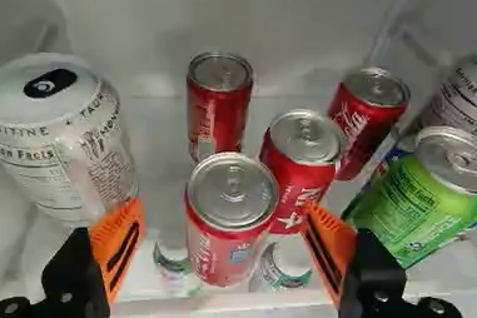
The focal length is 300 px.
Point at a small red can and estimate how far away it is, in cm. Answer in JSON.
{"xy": [369, 102], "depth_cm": 24.0}
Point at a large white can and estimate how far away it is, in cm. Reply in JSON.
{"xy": [53, 127], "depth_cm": 13.5}
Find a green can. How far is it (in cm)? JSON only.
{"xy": [428, 198], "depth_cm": 17.4}
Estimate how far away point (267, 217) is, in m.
0.167
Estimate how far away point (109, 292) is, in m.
0.140
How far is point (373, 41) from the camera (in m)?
0.370
